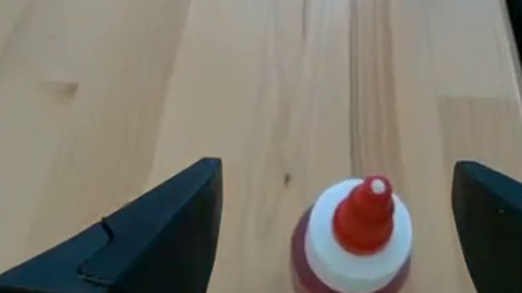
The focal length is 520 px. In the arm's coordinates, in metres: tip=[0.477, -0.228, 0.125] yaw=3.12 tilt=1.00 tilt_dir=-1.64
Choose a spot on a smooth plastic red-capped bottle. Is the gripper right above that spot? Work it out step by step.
Smooth plastic red-capped bottle: pixel (353, 231)
Where the gripper would land: (320, 234)
Error right in the image ≈ 0.007 m
Error up in the image ≈ -0.002 m
Image right, in the arm's axes = (cos(yaw), sin(yaw)) = (cos(3.12), sin(3.12)) = (-1.000, 0.022)
Image up, in the arm's axes = (-sin(yaw), cos(yaw)) = (-0.022, -1.000)
Move = error right × image right + error up × image up = 0.007 × (-1.000, 0.022) + (-0.002) × (-0.022, -1.000) = (-0.007, 0.002) m
New position = tip + move = (0.477, -0.228) + (-0.007, 0.002) = (0.470, -0.226) m
Length of the move = √((-0.007)² + 0.002²) = 0.007 m
Lined up (within 0.02 m)? 0.007 < 0.02, so yes
